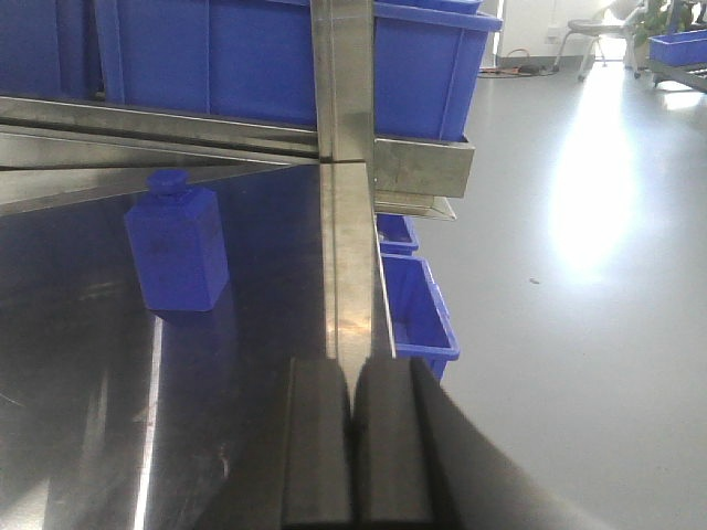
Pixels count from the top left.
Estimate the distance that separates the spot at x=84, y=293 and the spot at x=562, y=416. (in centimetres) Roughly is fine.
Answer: 122cm
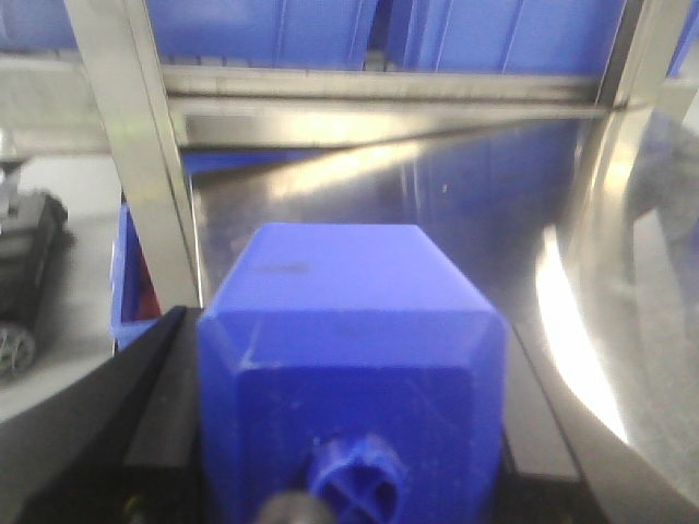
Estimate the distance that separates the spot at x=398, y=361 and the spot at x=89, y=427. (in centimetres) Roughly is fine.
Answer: 4cm
